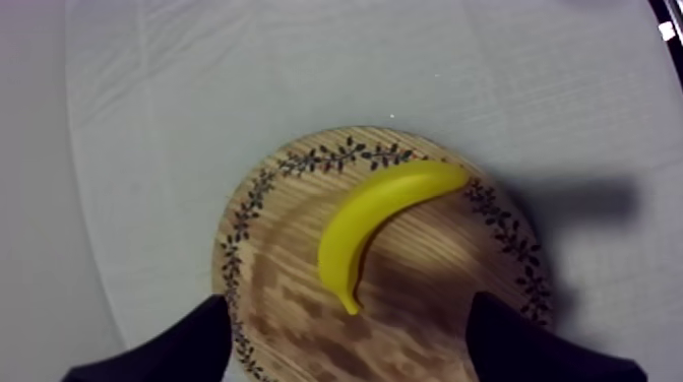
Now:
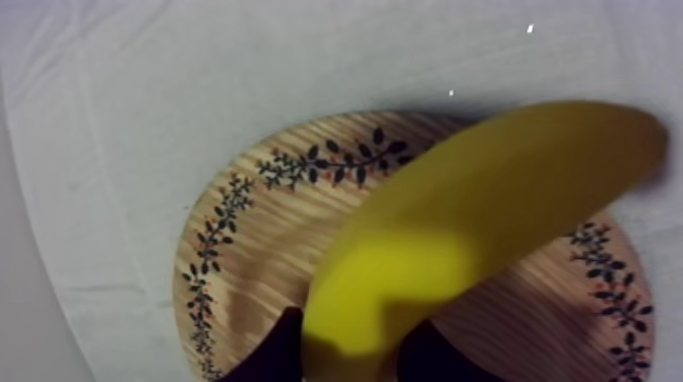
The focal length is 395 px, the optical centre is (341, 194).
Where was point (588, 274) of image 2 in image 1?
[487, 222]
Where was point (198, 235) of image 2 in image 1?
[235, 213]
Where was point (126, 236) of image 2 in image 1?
[176, 224]
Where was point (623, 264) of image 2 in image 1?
[509, 214]
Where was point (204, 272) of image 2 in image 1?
[237, 241]
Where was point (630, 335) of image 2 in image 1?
[528, 268]
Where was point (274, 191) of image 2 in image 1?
[288, 179]
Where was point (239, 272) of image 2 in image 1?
[262, 238]
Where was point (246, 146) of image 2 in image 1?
[269, 151]
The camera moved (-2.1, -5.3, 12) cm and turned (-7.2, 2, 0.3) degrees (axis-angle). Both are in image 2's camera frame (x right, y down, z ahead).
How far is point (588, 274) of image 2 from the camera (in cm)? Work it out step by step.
Same point in image 1: (487, 222)
Lens distortion: too large to triangulate
Depth by eye ≈ 15.9 cm
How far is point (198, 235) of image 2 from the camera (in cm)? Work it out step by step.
Same point in image 1: (235, 213)
Lens distortion: too large to triangulate
Depth by eye ≈ 24.1 cm
